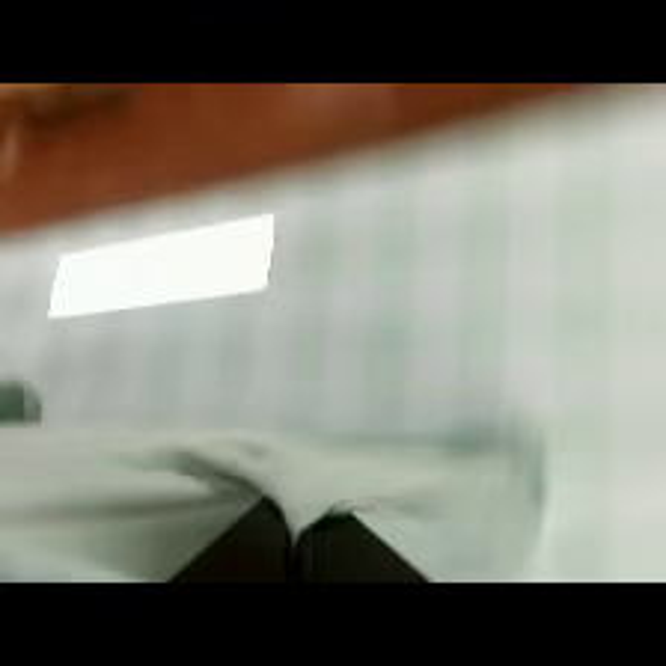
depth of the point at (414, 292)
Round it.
Approx. 61 centimeters
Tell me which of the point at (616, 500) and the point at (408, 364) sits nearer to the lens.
The point at (616, 500)
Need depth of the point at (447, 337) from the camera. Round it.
Approx. 59 centimeters
